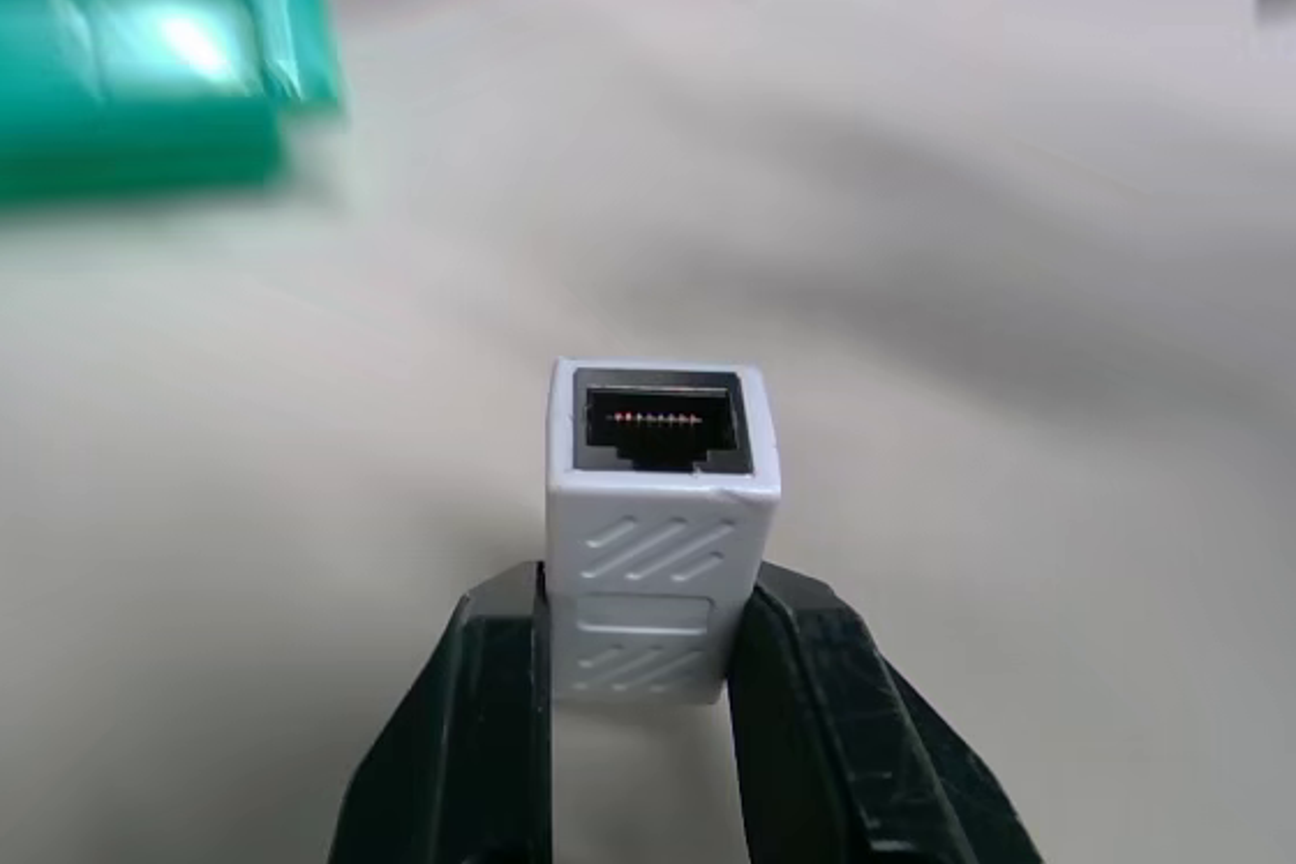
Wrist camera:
longest extent of the white coupler at pixel (657, 525) = 3.5 cm
the white coupler at pixel (657, 525) est. width = 2.0 cm
